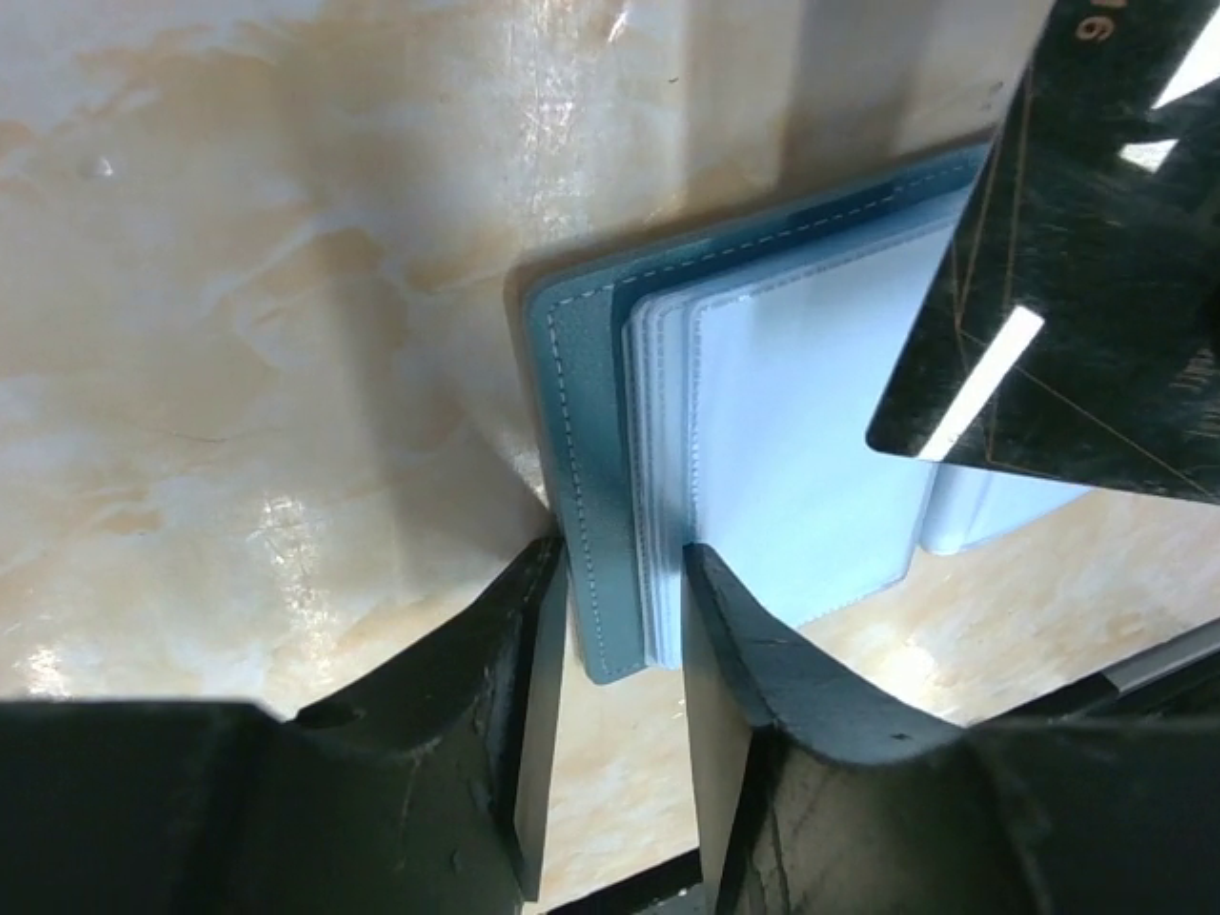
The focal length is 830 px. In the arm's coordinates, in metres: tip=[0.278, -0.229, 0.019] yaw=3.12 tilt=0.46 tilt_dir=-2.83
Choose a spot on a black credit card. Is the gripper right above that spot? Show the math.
Black credit card: pixel (1110, 325)
Spot straight below the gripper: (615, 563)
Offset right in the picture ≈ 0.039 m
Offset up in the picture ≈ 0.066 m
Picture right, in the arm's axes = (cos(yaw), sin(yaw)) = (cos(3.12), sin(3.12)) = (-1.000, 0.022)
Picture up, in the arm's axes = (-sin(yaw), cos(yaw)) = (-0.022, -1.000)
Move = offset right * picture right + offset up * picture up = 0.039 * (-1.000, 0.022) + 0.066 * (-0.022, -1.000) = (-0.040, -0.065) m
Target = tip + move = (0.278, -0.229) + (-0.040, -0.065) = (0.238, -0.294) m
Length of the move = sqrt((-0.040)^2 + (-0.065)^2) = 0.076 m
Lined up (within 0.02 m)? 0.076 >= 0.02, so no
